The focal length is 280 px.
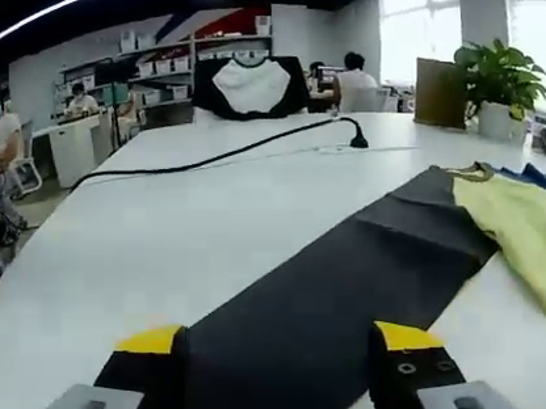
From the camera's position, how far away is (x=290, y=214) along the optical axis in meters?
0.277

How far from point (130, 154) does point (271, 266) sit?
1.793 feet

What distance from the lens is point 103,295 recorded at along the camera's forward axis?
16.9 cm

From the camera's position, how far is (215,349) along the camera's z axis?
0.438 feet

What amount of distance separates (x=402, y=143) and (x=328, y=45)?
5.165m

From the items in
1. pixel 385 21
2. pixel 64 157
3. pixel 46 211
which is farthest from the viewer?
pixel 385 21

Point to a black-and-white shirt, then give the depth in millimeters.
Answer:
(250, 85), 1047 millimeters

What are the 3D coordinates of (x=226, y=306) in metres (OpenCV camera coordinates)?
(-0.030, 0.064, 0.165)

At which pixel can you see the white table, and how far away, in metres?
(152,228), 0.260 metres

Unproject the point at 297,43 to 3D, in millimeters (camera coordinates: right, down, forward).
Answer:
(441, -3055, 4600)

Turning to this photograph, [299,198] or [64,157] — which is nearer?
[299,198]

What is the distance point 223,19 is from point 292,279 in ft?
18.173

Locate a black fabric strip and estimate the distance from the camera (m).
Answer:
(323, 315), 0.153 m

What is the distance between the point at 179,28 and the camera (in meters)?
4.227

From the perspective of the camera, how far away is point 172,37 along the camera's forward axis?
4.266 m

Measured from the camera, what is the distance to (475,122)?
857 millimetres

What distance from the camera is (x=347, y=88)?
2.437 meters

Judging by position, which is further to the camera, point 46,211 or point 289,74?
point 46,211

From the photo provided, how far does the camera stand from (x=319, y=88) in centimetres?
313.3

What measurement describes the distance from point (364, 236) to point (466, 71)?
94.8 cm

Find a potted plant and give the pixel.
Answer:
(498,89)
